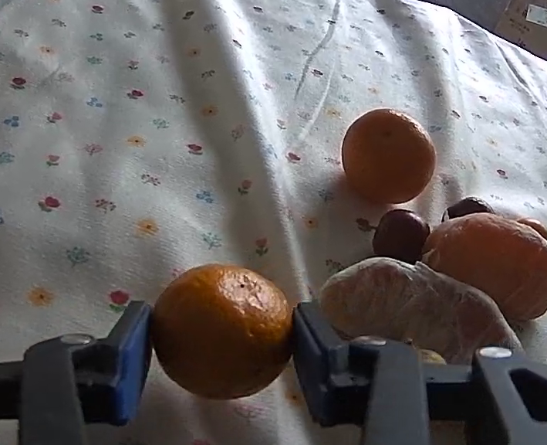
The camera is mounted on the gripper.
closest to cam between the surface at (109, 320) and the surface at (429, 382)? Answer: the surface at (429, 382)
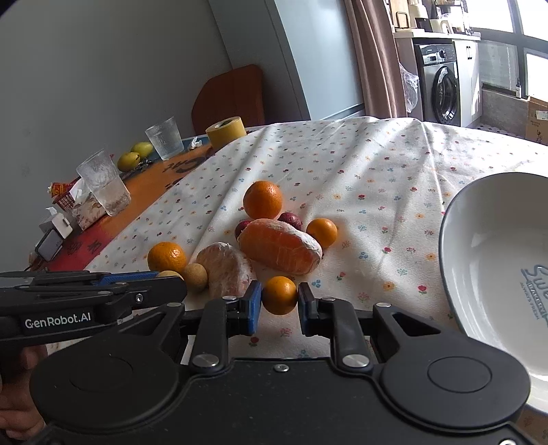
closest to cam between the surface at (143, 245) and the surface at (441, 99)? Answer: the surface at (143, 245)
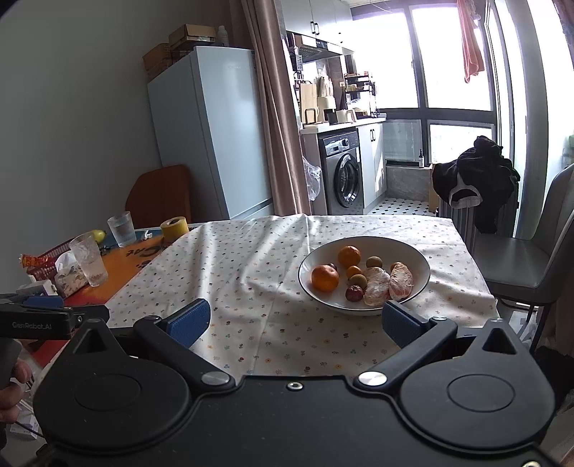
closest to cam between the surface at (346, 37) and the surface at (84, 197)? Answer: the surface at (84, 197)
